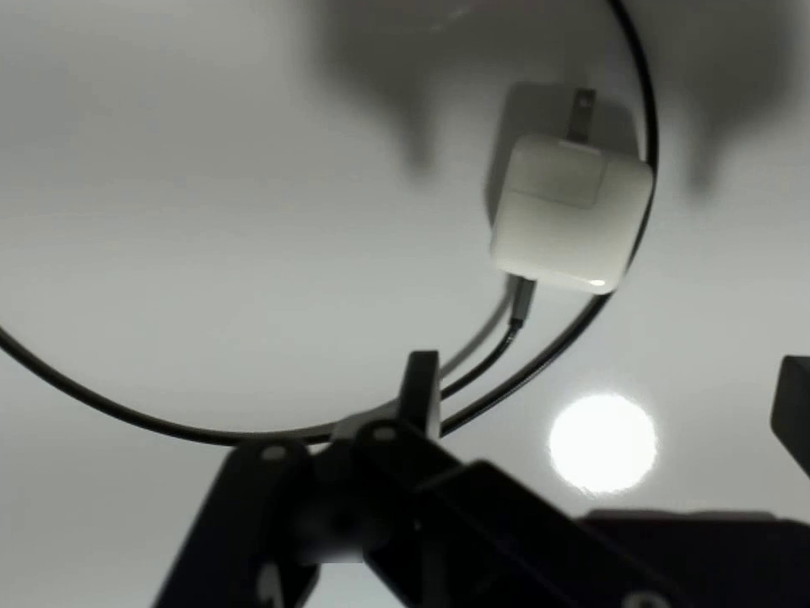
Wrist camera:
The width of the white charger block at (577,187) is 4.5 cm.
